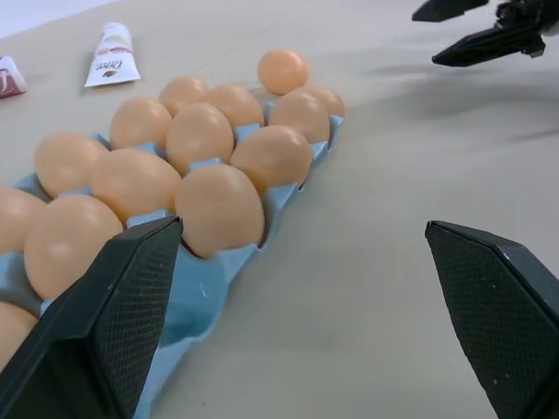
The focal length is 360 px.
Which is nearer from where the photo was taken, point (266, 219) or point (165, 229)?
point (165, 229)

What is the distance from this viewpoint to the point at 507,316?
68 mm

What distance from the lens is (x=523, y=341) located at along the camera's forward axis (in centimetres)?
6.4

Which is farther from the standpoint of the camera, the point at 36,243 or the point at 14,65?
the point at 14,65

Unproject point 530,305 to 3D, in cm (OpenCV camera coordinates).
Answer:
(4.4, 1.7, 6.3)

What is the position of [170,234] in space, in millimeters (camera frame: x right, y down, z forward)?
(-28, 7, 94)

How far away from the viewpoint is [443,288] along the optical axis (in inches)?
3.80

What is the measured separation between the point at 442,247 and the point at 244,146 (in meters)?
0.13

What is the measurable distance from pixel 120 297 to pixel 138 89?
0.38m

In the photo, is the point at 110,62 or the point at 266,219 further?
the point at 110,62

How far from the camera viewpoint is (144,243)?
76 mm

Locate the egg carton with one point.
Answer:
(192, 303)

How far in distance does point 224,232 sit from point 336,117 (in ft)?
0.43

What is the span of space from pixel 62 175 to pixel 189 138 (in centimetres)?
7.0

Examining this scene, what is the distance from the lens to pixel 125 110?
22.6 cm

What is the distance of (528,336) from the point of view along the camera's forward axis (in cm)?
6.3

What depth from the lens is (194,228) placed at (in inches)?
6.44

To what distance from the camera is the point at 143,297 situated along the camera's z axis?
7.4 centimetres
